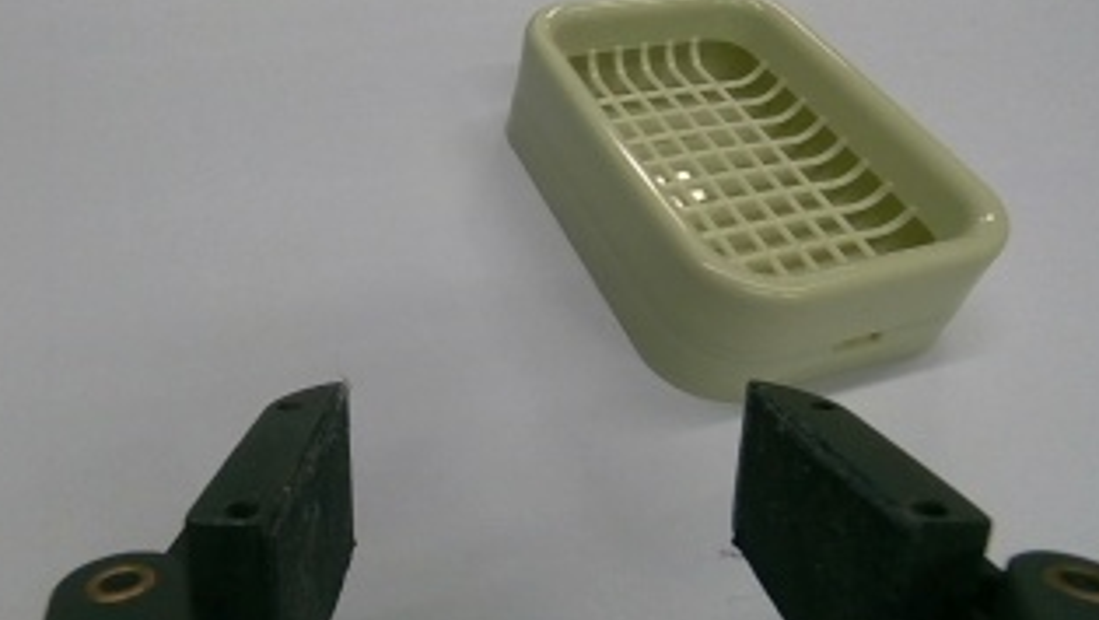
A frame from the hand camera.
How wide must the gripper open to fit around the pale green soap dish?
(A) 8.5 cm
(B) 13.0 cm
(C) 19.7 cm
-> B
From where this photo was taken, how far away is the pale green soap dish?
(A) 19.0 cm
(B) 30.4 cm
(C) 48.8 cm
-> A
